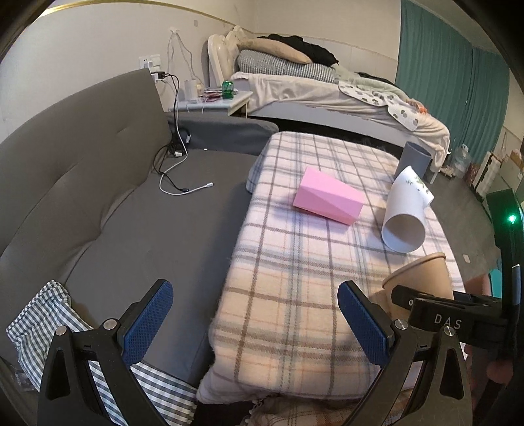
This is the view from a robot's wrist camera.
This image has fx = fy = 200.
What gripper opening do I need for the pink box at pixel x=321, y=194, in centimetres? 5.6 cm
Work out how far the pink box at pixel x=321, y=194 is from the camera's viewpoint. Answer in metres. 0.260 m
